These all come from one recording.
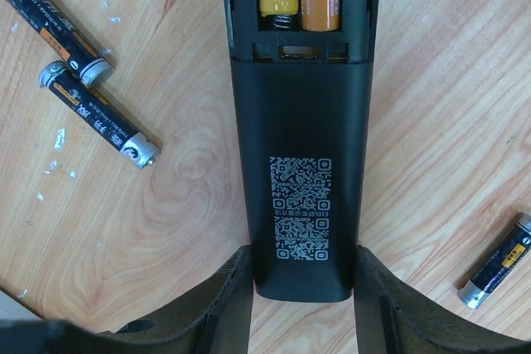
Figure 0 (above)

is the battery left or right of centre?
left
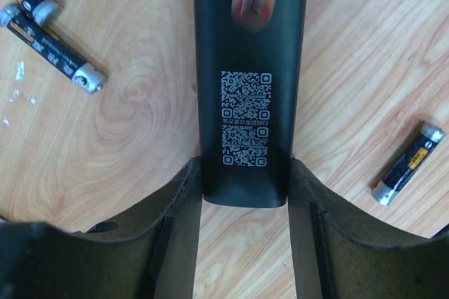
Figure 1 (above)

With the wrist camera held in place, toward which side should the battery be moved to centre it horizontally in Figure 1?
left
